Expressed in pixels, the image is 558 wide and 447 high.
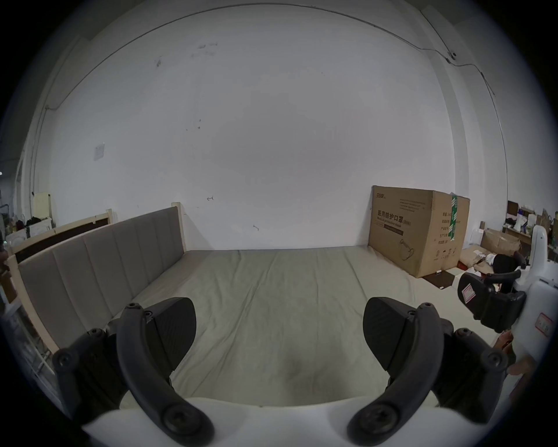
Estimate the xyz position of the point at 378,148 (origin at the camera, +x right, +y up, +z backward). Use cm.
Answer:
(80.4, 61.5, -109.8)

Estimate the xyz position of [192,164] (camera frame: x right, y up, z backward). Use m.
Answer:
(-0.634, 0.435, -1.056)

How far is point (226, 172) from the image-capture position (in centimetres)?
108.9

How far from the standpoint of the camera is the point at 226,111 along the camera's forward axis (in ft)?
3.228

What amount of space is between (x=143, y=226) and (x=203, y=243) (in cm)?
54.1

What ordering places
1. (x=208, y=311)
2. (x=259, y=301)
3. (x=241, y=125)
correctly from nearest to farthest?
(x=208, y=311)
(x=259, y=301)
(x=241, y=125)

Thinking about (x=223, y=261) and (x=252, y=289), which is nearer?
(x=252, y=289)

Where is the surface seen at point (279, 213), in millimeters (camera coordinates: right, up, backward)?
(4, 76, -1177)

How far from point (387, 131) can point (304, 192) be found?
927 mm

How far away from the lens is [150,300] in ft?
1.771

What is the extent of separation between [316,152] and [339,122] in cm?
32.6

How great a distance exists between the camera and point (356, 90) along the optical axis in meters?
0.981

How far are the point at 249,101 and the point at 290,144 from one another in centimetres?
45.7

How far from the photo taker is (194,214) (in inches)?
44.75

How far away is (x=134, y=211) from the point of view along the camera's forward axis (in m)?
1.085

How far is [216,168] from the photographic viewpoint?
1077 millimetres

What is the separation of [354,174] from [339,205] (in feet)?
0.876

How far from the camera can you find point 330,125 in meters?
1.053

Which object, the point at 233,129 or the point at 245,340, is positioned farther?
the point at 233,129

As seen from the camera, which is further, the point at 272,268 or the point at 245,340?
the point at 272,268

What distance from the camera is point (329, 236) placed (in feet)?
4.065

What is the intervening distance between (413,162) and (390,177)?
1.127 feet

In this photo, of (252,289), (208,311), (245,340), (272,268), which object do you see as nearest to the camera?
(245,340)
